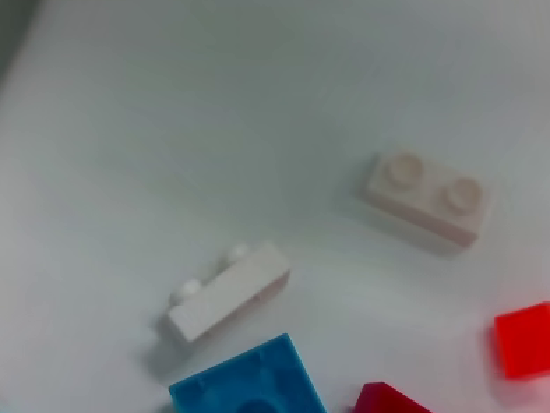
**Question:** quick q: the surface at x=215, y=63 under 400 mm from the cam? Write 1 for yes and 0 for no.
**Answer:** 1

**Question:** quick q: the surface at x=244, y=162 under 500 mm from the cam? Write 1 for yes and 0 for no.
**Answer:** 1

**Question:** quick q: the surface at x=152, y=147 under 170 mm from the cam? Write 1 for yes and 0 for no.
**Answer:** 0

